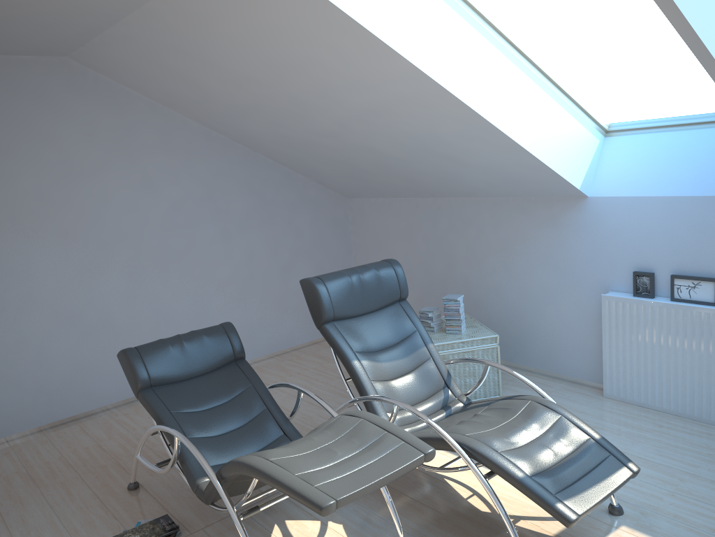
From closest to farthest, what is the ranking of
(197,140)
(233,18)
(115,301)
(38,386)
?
(233,18)
(38,386)
(115,301)
(197,140)

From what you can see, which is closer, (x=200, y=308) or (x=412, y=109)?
(x=412, y=109)

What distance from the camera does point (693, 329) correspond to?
4.09 m

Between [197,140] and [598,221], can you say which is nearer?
[598,221]

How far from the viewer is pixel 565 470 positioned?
2.94 m

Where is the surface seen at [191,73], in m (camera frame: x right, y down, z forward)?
(-1.20, -1.41, 4.50)

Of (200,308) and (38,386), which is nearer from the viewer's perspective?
(38,386)

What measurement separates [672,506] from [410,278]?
3.43 m

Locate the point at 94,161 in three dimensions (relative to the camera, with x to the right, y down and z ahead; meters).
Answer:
(-2.18, -0.88, 5.13)

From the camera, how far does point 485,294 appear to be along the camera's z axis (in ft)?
18.3

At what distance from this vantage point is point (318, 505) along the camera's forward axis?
233 cm

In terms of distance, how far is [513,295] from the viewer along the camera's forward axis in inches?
210

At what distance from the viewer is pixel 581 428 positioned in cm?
321

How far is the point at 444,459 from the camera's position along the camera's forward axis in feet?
13.1

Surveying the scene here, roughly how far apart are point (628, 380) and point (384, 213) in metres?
2.90

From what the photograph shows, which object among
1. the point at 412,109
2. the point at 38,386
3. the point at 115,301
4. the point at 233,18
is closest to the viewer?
the point at 233,18

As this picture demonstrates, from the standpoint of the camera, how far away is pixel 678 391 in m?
4.24

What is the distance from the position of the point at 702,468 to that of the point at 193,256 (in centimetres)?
432

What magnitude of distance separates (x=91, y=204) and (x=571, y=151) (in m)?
3.82

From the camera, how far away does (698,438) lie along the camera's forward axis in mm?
3942

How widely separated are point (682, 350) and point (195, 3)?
12.3ft

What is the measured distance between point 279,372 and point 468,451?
3.19 meters

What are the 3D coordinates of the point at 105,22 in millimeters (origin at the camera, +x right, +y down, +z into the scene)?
(-1601, -1566, 3939)
